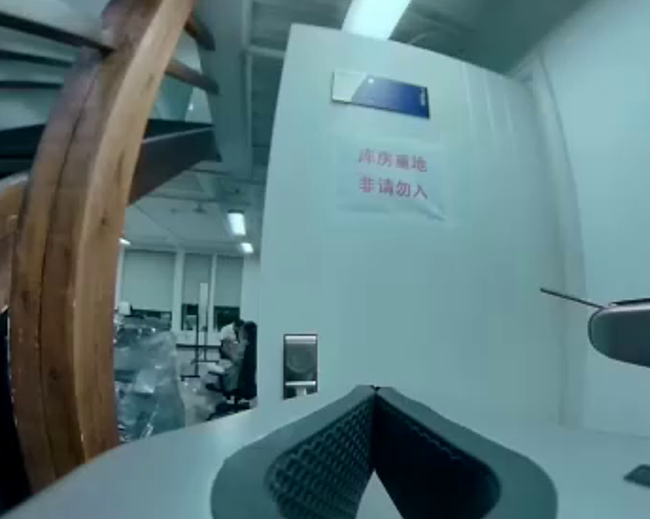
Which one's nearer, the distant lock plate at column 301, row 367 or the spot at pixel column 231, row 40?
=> The distant lock plate at column 301, row 367 is closer.
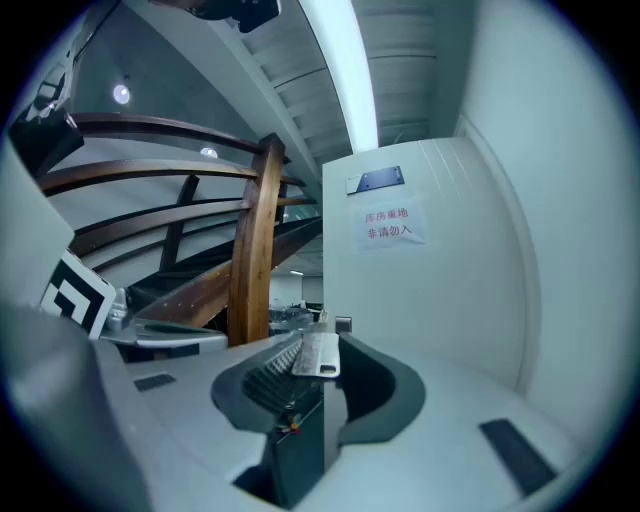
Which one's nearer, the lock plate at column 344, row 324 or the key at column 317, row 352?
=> The key is closer.
